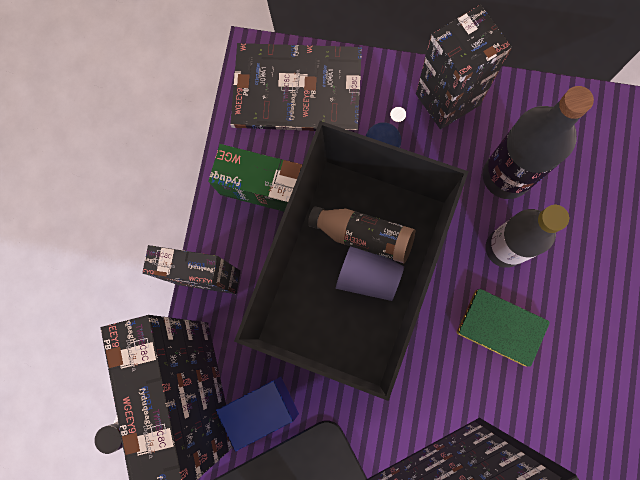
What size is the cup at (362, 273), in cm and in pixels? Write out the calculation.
Real size ≈ 8.1 cm
Endpoints: (342, 266), (397, 285)
Size in the image = √((397 - 342)² + (285 - 266)²) = 58 px
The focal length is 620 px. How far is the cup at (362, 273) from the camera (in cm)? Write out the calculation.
Distance = focal length · real size / size in the image = 620 · 8.1 / 58 = 86.6 cm
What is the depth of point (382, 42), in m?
1.367
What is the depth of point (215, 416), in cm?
83.2
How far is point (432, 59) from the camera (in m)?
0.830
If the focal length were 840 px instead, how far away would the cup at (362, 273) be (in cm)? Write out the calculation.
Distance = focal length · real size / size in the image = 840 · 8.1 / 58 = 117.3 cm
